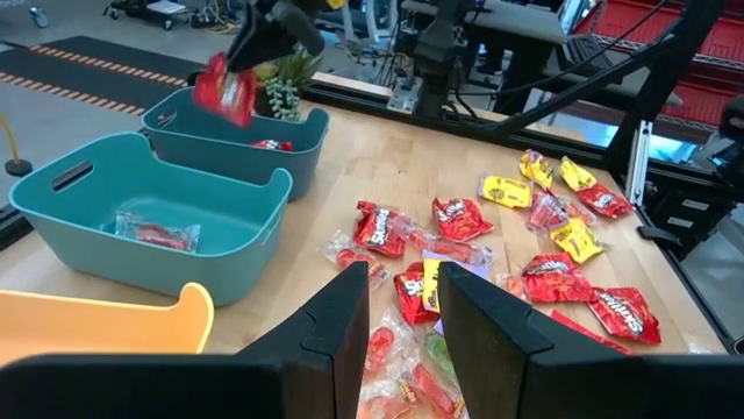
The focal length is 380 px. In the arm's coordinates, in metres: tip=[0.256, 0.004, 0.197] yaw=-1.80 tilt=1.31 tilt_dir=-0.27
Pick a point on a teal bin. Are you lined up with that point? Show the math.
Teal bin: at (109, 178)
Spot straight below the gripper: below the image
Offset right in the image ≈ -0.262 m
Offset up in the image ≈ 0.255 m
Image right, in the arm's axes = (cos(yaw), sin(yaw)) = (cos(-1.80), sin(-1.80)) = (-0.227, -0.974)
Image up, in the arm's axes = (-sin(yaw), cos(yaw)) = (0.974, -0.227)
Move = offset right × image right + offset up × image up = -0.262 × (-0.227, -0.974) + 0.255 × (0.974, -0.227) = (0.308, 0.197) m
New position = tip + move = (0.256, 0.004) + (0.308, 0.197) = (0.564, 0.201) m
Distance to move = √(0.308² + 0.197²) = 0.366 m
Lined up (within 0.02 m)? 0.366 ≥ 0.02, so no
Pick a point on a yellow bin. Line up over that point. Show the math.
Yellow bin: at (50, 325)
Spot straight below the gripper: below the image
Offset right in the image ≈ -0.218 m
Offset up in the image ≈ 0.094 m
Image right, in the arm's axes = (cos(yaw), sin(yaw)) = (cos(-1.80), sin(-1.80)) = (-0.227, -0.974)
Image up, in the arm's axes = (-sin(yaw), cos(yaw)) = (0.974, -0.227)
Move = offset right × image right + offset up × image up = -0.218 × (-0.227, -0.974) + 0.094 × (0.974, -0.227) = (0.141, 0.191) m
New position = tip + move = (0.256, 0.004) + (0.141, 0.191) = (0.397, 0.195) m
Distance to move = √(0.141² + 0.191²) = 0.237 m
Lined up before moving (within 0.02 m)? 0.237 ≥ 0.02, so no
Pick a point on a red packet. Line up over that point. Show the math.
Red packet: at (223, 89)
Spot straight below the gripper: below the image
Offset right in the image ≈ -0.172 m
Offset up in the image ≈ 0.351 m
Image right, in the arm's axes = (cos(yaw), sin(yaw)) = (cos(-1.80), sin(-1.80)) = (-0.227, -0.974)
Image up, in the arm's axes = (-sin(yaw), cos(yaw)) = (0.974, -0.227)
Move = offset right × image right + offset up × image up = -0.172 × (-0.227, -0.974) + 0.351 × (0.974, -0.227) = (0.381, 0.088) m
New position = tip + move = (0.256, 0.004) + (0.381, 0.088) = (0.637, 0.092) m
Distance to move = √(0.381² + 0.088²) = 0.391 m
Lined up before moving (within 0.02 m)? 0.391 ≥ 0.02, so no
